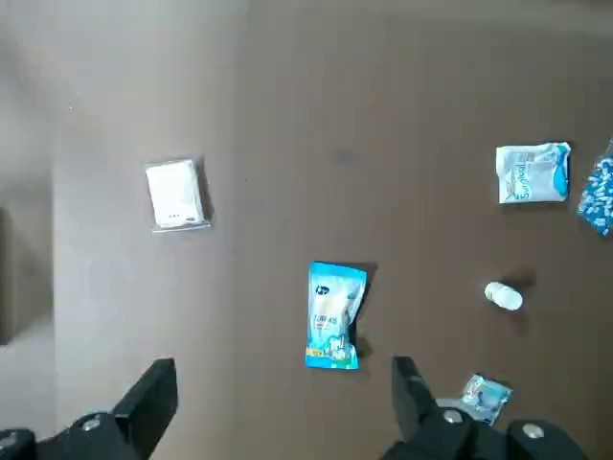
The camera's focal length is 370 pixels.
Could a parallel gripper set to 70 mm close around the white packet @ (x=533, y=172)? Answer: No.
